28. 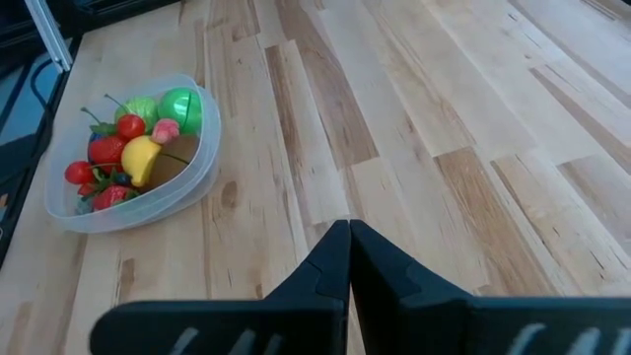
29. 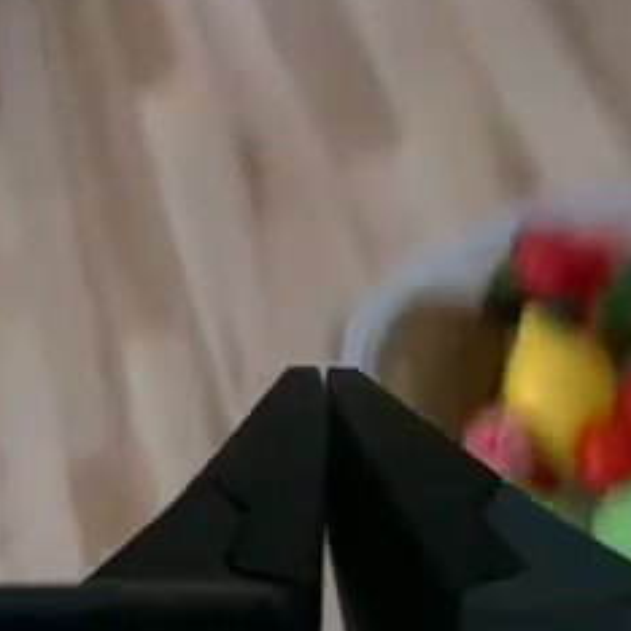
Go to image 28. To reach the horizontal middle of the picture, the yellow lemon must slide right.
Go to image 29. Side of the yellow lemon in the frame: right.
